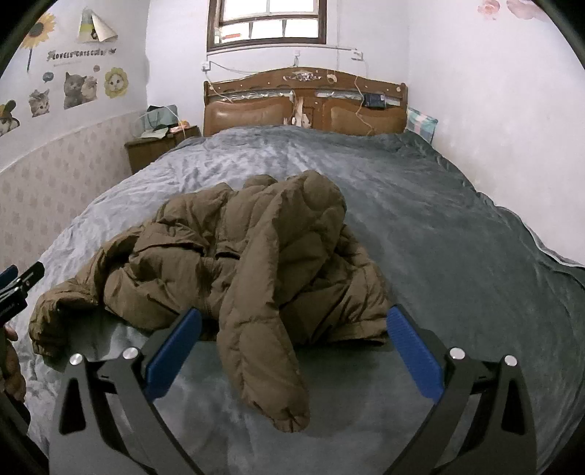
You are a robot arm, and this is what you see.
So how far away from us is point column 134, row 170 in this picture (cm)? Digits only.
173.7

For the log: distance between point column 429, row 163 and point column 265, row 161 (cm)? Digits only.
98.1

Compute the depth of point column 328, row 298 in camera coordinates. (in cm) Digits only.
31.9

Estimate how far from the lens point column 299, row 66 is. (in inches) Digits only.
60.8

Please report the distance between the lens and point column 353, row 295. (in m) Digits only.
0.317

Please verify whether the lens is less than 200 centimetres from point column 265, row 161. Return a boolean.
True

